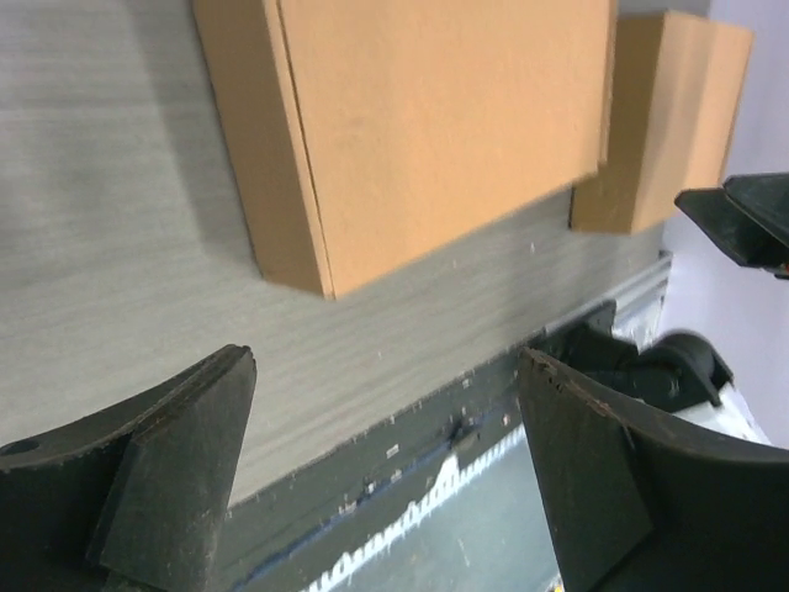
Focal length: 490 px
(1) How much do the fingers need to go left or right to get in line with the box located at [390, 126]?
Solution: 0.2 cm right
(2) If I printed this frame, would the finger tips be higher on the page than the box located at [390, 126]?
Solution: no
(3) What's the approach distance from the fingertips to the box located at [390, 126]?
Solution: 11.6 cm
